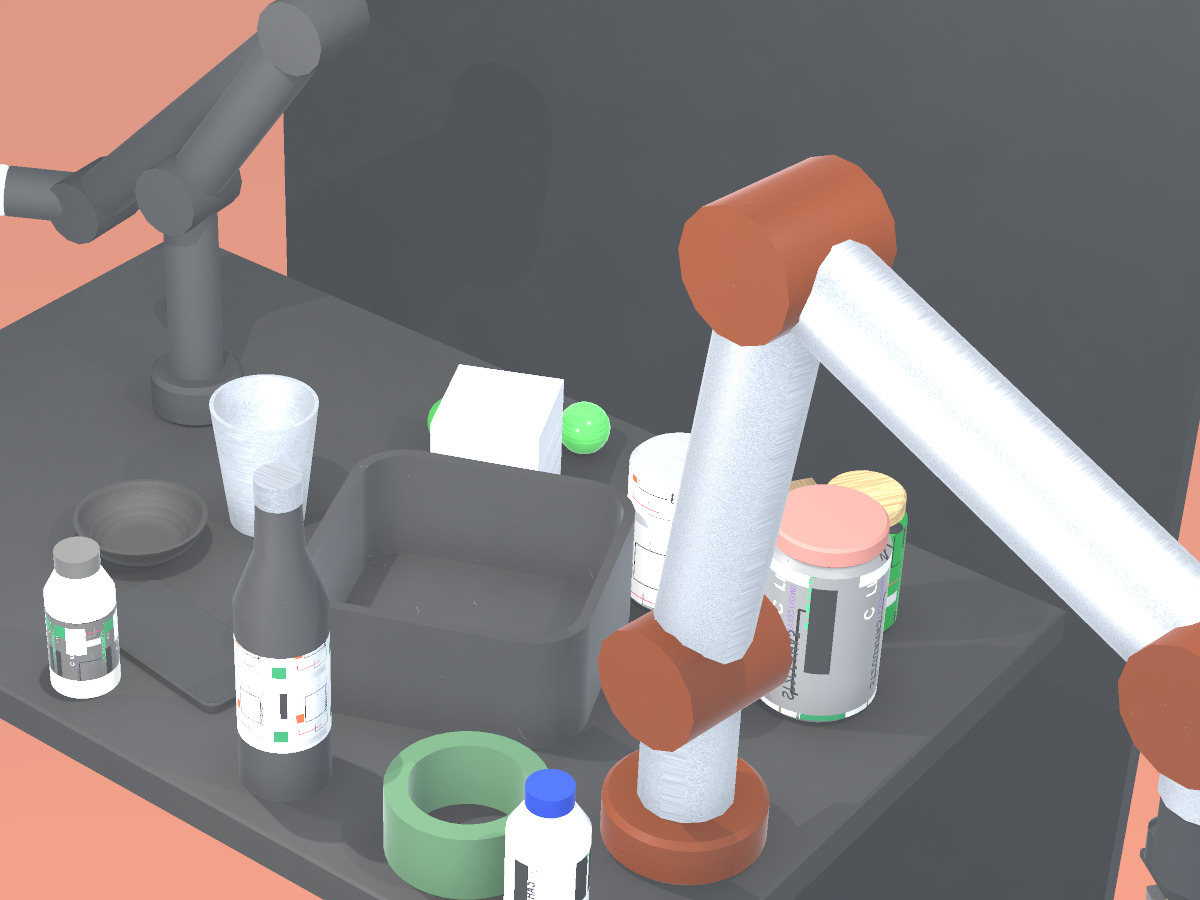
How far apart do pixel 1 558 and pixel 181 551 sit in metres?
0.13

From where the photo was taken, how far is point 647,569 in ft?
6.66

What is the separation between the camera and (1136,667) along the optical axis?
4.771ft

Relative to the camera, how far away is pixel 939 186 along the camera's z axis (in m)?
2.16

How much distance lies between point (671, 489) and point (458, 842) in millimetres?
333

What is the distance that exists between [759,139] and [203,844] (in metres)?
0.97

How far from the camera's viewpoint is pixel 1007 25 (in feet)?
6.76

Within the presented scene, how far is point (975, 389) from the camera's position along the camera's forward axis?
4.954ft

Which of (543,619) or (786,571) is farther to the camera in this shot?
(543,619)

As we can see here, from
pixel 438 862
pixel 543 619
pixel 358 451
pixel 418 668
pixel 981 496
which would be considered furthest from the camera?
pixel 358 451

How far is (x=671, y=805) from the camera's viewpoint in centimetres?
180.4

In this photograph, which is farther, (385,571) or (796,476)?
(796,476)

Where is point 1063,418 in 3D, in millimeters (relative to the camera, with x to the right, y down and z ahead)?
(347, -24, 2181)

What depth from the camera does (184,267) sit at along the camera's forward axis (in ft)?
7.09

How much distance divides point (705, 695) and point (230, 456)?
0.49 meters

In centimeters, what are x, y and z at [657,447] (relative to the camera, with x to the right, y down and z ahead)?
(4.0, -0.2, 202.6)

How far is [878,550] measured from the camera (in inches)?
74.43

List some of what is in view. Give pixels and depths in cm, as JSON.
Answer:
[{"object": "bottle", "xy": [81, 621], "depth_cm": 191.0}, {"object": "jar", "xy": [830, 600], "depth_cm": 189.0}]
